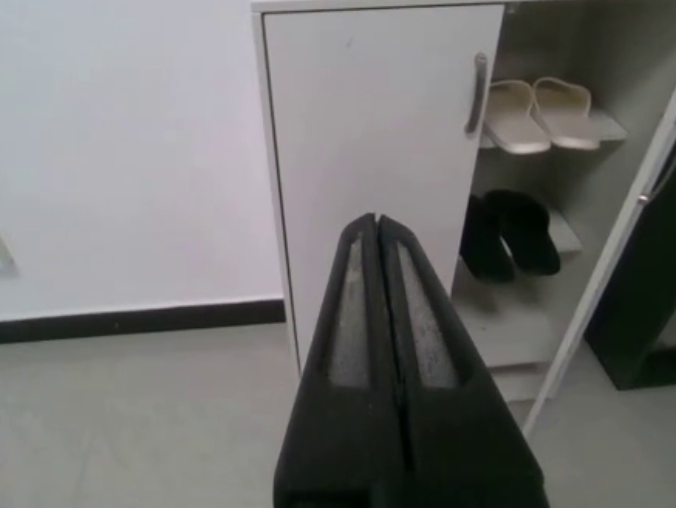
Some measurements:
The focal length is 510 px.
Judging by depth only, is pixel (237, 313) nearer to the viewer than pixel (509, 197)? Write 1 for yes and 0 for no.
0

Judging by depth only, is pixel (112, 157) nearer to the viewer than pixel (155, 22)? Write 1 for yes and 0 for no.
0

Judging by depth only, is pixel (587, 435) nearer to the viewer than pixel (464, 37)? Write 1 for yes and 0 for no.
0

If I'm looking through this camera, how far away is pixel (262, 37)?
407 millimetres.

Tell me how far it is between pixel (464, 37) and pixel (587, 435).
687 millimetres.

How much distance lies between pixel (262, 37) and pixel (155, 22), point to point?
294 millimetres.

